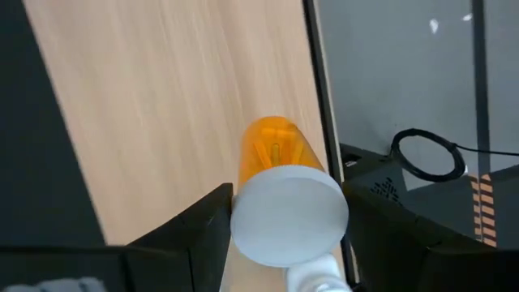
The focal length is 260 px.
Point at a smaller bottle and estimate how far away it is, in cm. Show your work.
Location: (312, 276)
Edges: (285, 272), (340, 272)
Apparent size = 340 - 285 = 55 px
Real size ≈ 3.6 cm
Depth = focal length × real size / apparent size = 260 × 3.6 / 55 = 17.0 cm
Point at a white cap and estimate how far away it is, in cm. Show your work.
Location: (289, 219)
Edges: (232, 233), (343, 196)
Apparent size = √((343 - 232)² + (233 - 196)²) = 117 px
Real size ≈ 4.2 cm
Depth = focal length × real size / apparent size = 260 × 4.2 / 117 = 9.3 cm
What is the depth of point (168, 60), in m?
0.20
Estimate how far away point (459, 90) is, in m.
1.25
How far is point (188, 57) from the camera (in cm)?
19.9
